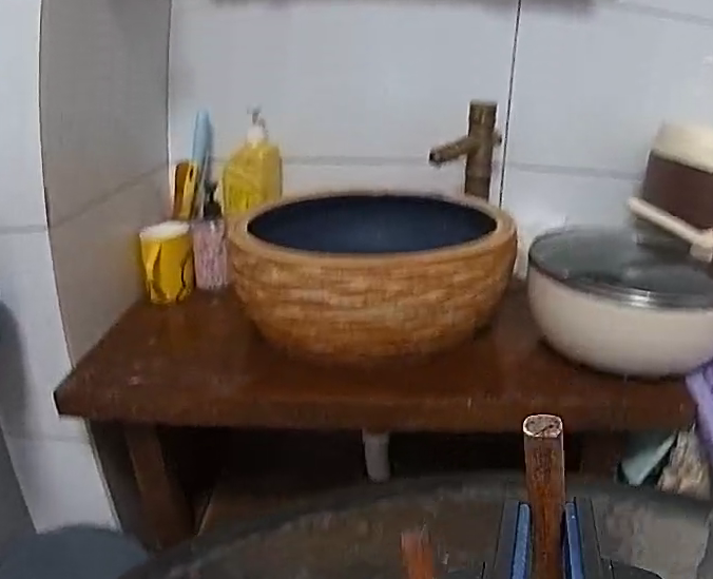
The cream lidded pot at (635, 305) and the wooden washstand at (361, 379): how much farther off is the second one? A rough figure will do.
4 inches
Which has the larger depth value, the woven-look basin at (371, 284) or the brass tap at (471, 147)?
the brass tap
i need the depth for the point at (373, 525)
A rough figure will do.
20 inches
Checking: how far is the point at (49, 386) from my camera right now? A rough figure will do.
32 inches
